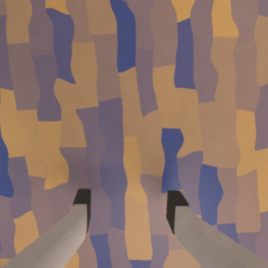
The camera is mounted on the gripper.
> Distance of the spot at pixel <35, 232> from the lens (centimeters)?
16.5
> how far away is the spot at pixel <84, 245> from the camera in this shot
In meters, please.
0.168
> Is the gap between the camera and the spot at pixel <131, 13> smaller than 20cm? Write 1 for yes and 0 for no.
1
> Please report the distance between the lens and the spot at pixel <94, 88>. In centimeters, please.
15.7
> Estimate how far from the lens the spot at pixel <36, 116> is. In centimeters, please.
15.7
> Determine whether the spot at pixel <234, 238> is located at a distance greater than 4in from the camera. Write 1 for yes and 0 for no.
1
